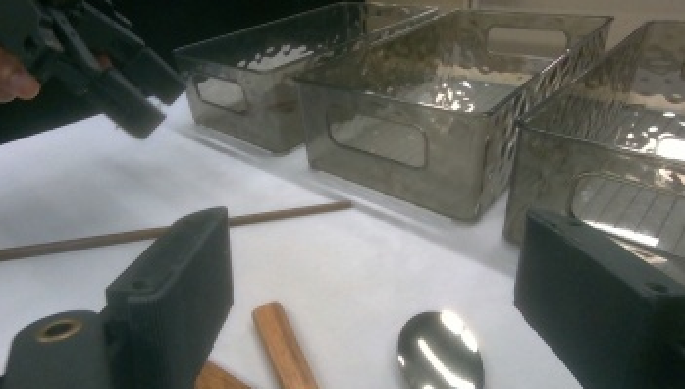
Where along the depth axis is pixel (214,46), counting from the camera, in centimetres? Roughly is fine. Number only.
46

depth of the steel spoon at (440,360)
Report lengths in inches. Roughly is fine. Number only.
7

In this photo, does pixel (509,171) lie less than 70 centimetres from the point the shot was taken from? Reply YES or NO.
YES

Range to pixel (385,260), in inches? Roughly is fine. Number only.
10

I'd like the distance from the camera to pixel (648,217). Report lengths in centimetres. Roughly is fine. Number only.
26

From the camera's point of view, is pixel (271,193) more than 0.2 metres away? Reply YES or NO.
YES

